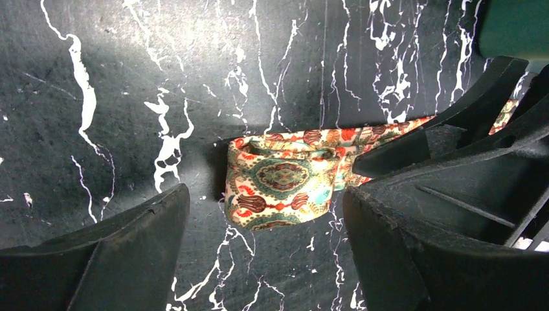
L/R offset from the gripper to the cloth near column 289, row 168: right: 0.014 m
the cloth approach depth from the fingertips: 0.021 m
